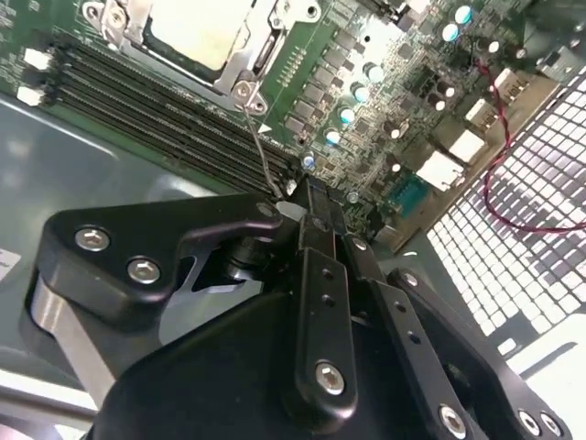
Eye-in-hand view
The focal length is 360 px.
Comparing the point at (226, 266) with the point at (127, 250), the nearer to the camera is the point at (127, 250).
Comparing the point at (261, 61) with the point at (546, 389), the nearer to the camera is the point at (546, 389).
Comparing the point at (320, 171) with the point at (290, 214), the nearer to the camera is the point at (290, 214).
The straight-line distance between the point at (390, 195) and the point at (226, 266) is 0.16 m.
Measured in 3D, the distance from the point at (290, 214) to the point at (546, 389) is 0.11 m.
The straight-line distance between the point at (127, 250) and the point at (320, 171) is 0.17 m.
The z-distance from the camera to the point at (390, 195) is 0.25 m.
